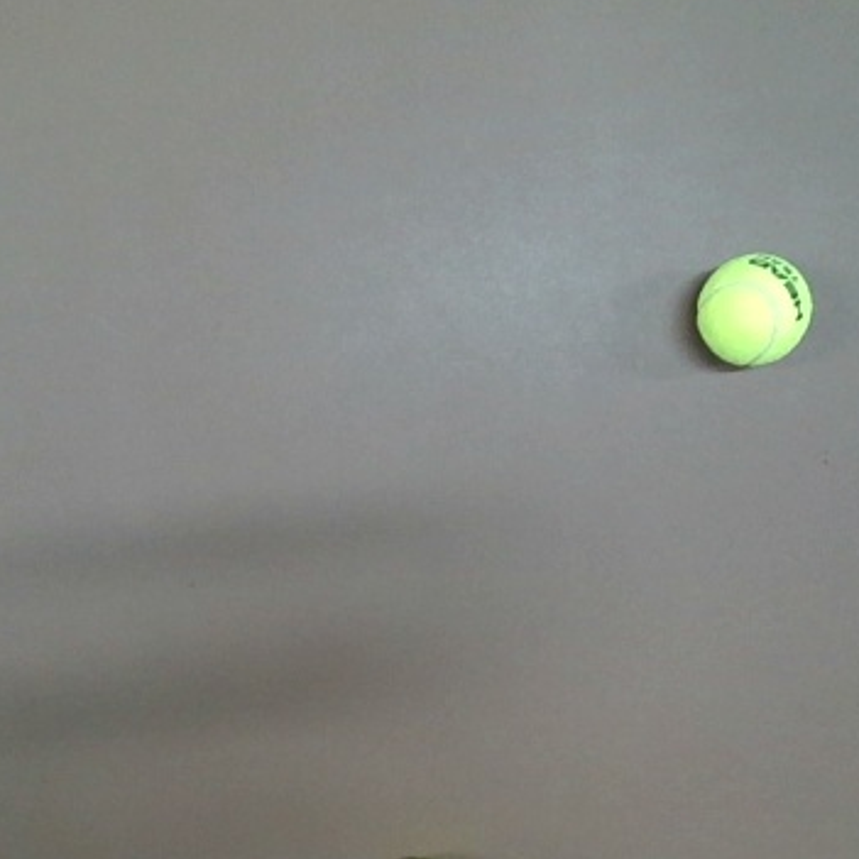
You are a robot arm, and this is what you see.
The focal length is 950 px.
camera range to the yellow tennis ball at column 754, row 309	55.7 centimeters
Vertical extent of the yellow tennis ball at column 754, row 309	6.0 centimeters
